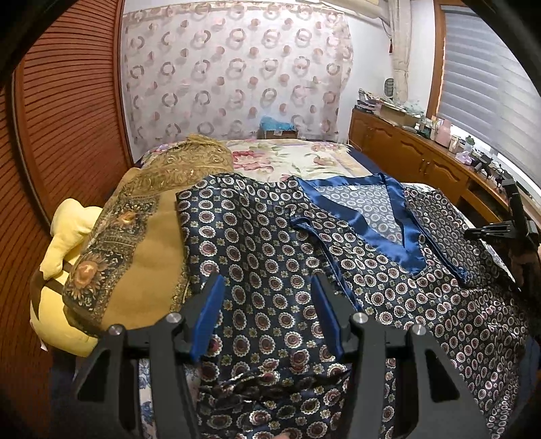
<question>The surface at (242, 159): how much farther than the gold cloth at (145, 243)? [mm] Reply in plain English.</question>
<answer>Around 937 mm, I think.</answer>
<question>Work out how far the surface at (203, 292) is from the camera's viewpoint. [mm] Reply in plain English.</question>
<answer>Its depth is about 92 mm.</answer>
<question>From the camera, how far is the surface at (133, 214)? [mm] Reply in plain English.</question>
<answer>I'd say 218 mm.</answer>
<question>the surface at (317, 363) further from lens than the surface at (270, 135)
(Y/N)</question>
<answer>N</answer>
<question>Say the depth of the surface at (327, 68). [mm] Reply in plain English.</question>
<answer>Close to 1571 mm.</answer>
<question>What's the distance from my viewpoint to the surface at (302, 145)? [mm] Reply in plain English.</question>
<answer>It's 1352 mm away.</answer>
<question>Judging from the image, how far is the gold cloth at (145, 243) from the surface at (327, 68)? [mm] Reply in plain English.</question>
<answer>approx 2210 mm</answer>
